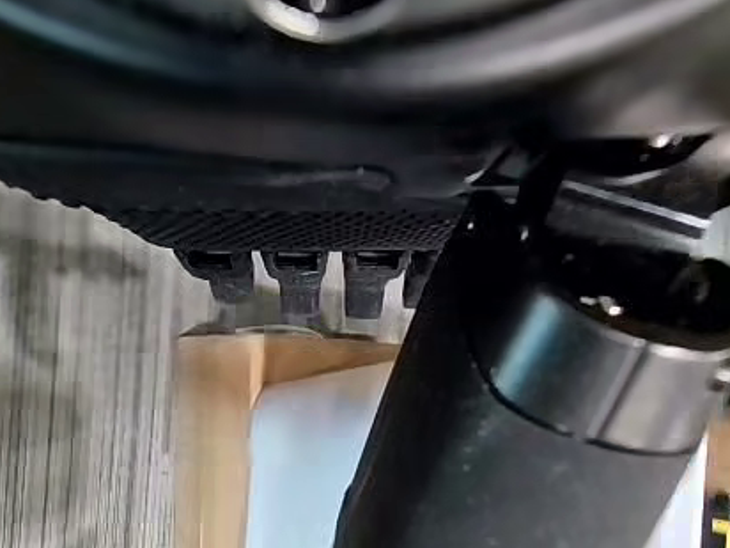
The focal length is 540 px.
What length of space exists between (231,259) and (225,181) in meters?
0.10

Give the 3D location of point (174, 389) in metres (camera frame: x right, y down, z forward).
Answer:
(-0.230, 0.139, 0.629)

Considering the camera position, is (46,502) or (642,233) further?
(46,502)

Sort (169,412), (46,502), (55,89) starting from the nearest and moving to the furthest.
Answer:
(55,89) → (46,502) → (169,412)

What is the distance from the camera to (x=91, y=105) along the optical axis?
53 mm

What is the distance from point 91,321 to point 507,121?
2.020 feet

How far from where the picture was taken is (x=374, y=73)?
51 mm

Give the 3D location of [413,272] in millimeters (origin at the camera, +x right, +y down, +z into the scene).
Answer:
(14, 0, 162)

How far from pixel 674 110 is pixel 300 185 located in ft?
0.13

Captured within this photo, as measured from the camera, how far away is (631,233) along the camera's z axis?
0.198 feet

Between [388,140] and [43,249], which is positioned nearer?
[388,140]

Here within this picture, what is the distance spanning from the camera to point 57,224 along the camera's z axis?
56.8 centimetres

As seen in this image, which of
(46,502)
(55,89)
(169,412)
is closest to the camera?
(55,89)

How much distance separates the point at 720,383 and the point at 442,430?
2.9 cm

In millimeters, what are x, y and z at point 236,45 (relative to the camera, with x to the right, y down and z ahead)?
(-11, -20, 50)

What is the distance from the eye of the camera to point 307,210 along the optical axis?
7.3cm

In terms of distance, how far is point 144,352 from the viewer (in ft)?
2.00

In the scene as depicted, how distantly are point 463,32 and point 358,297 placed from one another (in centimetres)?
13.9

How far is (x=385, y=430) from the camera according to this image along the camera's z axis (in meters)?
0.07

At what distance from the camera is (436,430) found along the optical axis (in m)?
0.06

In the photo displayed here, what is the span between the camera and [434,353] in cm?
6.2

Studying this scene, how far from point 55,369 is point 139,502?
18.2 centimetres
